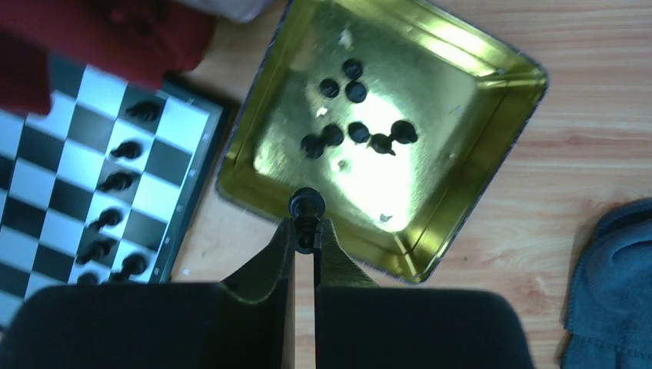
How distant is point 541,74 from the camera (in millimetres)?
206

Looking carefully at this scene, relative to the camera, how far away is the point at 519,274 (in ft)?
0.97

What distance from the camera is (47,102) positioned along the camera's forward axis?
0.25 meters

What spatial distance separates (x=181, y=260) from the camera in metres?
0.30

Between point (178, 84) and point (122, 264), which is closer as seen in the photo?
point (178, 84)

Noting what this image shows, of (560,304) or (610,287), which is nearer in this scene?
(610,287)

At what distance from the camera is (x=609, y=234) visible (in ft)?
0.87

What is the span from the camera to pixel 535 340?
314 millimetres

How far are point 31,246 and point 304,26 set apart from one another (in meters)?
0.29

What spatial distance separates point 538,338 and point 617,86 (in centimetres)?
23.3

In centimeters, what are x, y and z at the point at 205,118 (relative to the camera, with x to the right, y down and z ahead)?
(-8.9, -4.9, 25.0)

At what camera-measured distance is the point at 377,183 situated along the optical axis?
274 millimetres

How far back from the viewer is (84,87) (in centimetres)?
24.6

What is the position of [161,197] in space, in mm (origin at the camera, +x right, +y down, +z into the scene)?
(-130, 12, 266)

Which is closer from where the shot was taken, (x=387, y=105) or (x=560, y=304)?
(x=387, y=105)

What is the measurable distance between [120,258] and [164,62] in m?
0.17

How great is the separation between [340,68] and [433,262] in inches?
6.35
